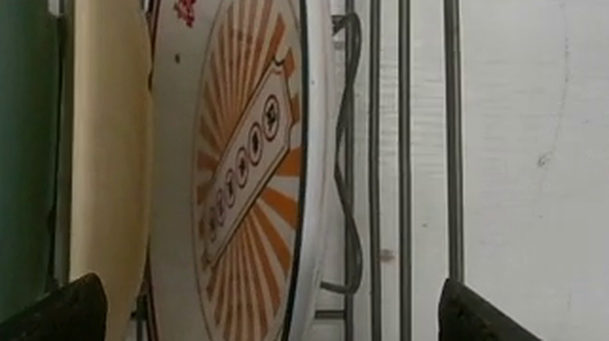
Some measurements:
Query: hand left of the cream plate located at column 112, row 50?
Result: No.
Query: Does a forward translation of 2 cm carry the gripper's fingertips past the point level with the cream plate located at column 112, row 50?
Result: No.
